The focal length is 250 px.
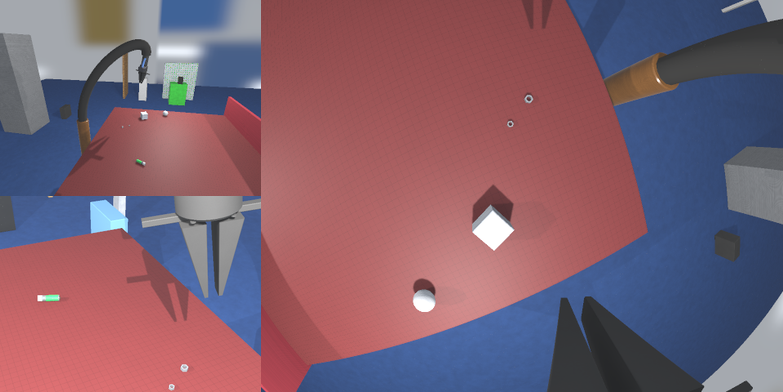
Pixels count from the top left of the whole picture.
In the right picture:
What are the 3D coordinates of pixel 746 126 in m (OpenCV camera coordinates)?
(2.234, -0.693, 1.649)

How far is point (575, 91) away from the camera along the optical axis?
417 mm

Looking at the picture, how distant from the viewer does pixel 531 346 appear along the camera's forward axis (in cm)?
149.4

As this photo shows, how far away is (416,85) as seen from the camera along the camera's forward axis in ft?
1.184

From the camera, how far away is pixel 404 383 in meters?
1.359

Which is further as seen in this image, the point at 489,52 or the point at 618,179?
the point at 618,179

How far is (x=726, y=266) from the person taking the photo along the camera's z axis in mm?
1865

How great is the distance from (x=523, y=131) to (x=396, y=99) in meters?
0.227

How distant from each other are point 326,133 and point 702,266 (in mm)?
2557

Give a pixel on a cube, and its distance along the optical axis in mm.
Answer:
(492,227), 378 mm

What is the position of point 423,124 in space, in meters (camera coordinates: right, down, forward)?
(-0.164, -0.119, 0.375)

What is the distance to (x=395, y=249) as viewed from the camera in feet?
1.305

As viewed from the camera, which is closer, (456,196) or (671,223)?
(456,196)

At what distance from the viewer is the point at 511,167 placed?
16.43 inches

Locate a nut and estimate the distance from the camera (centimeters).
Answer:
(530, 97), 39.9 centimeters

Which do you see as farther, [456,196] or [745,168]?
[745,168]

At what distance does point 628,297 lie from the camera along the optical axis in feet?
5.216

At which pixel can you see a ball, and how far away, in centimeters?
[424,300], 38.4 centimeters

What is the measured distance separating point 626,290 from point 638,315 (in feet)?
1.105

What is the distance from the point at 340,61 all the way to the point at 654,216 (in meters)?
1.772
